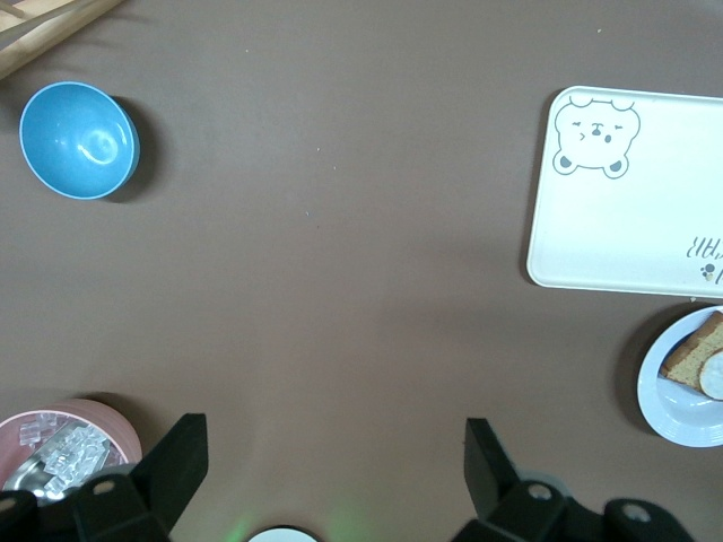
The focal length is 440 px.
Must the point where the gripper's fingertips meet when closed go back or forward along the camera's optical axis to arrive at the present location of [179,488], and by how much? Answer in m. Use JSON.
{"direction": "back", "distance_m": 0.036}

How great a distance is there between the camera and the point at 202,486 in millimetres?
676

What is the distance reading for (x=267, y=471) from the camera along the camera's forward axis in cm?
67.3

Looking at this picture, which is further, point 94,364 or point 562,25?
point 94,364

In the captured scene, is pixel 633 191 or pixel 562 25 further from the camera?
pixel 633 191

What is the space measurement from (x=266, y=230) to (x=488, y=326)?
1.128ft

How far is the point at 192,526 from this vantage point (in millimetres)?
690

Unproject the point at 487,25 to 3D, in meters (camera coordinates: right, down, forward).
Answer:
(0.155, -0.318, 0.551)

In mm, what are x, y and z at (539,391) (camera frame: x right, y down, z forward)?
(263, 174, 657)

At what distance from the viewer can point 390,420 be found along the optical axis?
2.168 feet

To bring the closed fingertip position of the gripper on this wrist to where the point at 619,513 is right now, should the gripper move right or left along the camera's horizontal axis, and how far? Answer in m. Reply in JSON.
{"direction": "right", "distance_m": 0.066}

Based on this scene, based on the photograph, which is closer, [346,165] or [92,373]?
[346,165]

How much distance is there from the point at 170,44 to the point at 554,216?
0.550 metres

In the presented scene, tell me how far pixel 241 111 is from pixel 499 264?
405mm

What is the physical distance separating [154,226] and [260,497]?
0.442m

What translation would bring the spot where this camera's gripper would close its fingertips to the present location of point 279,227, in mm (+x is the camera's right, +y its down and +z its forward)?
(-106, -128, 433)

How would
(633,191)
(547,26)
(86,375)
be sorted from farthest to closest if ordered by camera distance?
(86,375) → (633,191) → (547,26)

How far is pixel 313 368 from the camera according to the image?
0.641 metres

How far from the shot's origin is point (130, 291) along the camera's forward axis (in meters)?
0.611

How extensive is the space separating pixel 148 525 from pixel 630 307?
698 millimetres

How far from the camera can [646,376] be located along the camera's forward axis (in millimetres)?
623

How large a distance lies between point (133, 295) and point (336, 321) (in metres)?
0.286

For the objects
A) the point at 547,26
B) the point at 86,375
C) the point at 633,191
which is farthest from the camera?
the point at 86,375

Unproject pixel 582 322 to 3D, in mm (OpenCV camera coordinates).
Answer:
(317, 68, 636)

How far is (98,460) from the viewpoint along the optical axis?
0.598 metres

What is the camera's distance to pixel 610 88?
0.569 meters

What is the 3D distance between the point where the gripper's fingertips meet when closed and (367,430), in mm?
528
